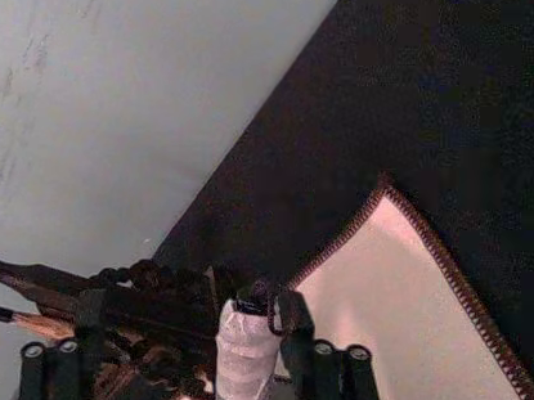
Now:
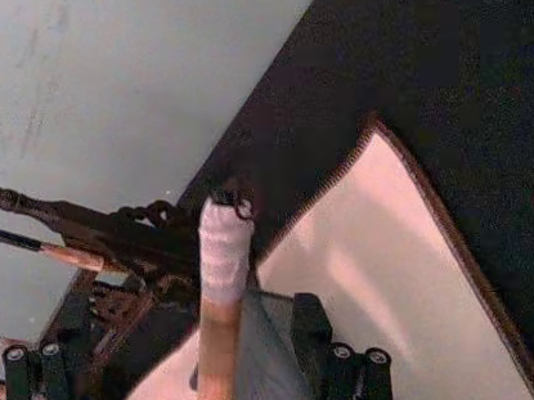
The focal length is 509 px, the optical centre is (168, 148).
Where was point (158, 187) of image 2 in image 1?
[136, 237]
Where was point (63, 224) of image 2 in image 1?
[40, 292]
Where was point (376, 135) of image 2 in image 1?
[385, 199]
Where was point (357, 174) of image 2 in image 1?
[365, 239]
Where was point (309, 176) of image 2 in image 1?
[308, 236]
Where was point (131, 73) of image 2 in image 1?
[112, 118]
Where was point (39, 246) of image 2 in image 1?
[10, 316]
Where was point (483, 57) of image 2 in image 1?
[506, 120]
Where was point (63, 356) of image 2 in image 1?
on the gripper
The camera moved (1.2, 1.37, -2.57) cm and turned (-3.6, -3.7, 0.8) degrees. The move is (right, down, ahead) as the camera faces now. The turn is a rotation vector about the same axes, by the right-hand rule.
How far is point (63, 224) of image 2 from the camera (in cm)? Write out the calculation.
In image 1: (40, 292)
Lens distortion: small
Without the rotation = (40, 292) rotated by (3.6, 3.7, -0.8) degrees = (78, 258)
Parallax in y = 258 − 224 = 34 px
Pixels from centre = 258 − 148 = 110 px
Depth = (focal length × move down − pixels from centre × move ahead) / parallax = (509 × 1.37 − 110 × (-2.57)) / 34 = (697.33 − (-282.7)) / 34 = 980.03 / 34 = 28.8 cm
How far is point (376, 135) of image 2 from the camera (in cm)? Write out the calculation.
In image 1: (385, 199)
Lens distortion: small
Without the rotation = (385, 199) rotated by (3.6, 3.7, -0.8) degrees = (424, 165)
Parallax in x = 424 − 376 = 48 px
Pixels from centre = 424 − 168 = 256 px
Depth = (focal length × move right − pixels from centre × move ahead) / parallax = (509 × 1.2 − 256 × (-2.57)) / 48 = (610.8 − (-657.92)) / 48 = 1268.72 / 48 = 26.4 cm
